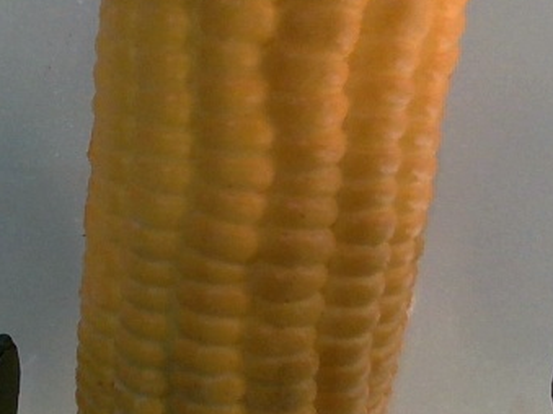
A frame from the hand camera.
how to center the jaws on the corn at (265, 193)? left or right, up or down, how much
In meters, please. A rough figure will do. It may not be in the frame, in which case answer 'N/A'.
left by 0.00 / up by 0.03
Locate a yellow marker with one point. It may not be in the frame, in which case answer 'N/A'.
N/A
